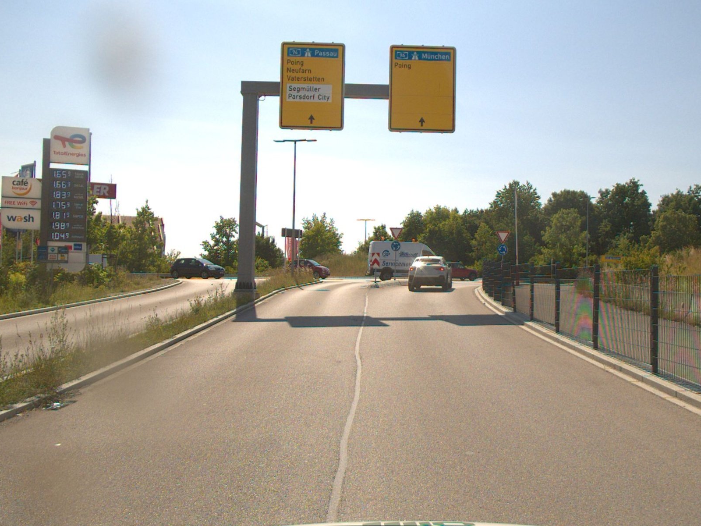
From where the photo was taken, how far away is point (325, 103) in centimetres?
2545

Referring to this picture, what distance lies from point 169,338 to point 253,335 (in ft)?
6.21

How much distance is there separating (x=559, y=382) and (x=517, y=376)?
2.11ft

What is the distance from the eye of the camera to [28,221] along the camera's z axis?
27.2 meters

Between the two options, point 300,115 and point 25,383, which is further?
point 300,115

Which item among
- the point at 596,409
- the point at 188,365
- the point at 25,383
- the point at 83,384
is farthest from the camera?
the point at 188,365

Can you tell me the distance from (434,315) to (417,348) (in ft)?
21.9

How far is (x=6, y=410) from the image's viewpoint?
736 cm

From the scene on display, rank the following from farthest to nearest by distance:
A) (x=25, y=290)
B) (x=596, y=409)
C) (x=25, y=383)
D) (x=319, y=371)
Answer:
(x=25, y=290), (x=319, y=371), (x=25, y=383), (x=596, y=409)

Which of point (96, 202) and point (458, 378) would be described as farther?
point (96, 202)

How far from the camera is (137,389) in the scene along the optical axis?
346 inches

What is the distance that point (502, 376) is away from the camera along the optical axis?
9339 millimetres

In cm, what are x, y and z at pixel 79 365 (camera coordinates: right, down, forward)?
(-367, 132, 977)

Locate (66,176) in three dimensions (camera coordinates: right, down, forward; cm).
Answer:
(-1090, -318, 2769)

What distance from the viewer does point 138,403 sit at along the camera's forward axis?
8.04 metres

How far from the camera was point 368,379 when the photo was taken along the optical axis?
925 centimetres

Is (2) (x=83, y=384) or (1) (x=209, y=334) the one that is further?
(1) (x=209, y=334)

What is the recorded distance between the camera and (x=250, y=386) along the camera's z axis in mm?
8825

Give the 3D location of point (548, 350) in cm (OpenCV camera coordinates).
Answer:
(335, 140, 1184)

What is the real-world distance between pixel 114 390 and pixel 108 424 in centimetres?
183

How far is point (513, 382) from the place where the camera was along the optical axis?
28.9 ft

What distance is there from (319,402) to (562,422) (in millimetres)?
2560

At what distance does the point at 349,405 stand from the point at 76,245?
74.7ft
